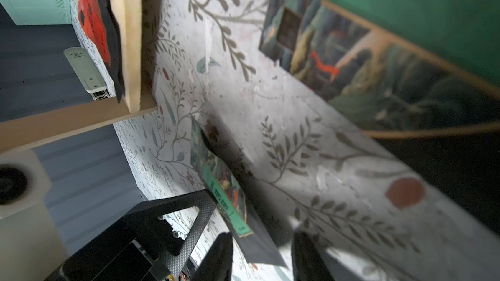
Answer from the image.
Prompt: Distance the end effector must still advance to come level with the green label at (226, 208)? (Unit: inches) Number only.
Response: 1.2

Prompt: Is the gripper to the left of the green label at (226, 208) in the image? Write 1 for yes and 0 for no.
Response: 0

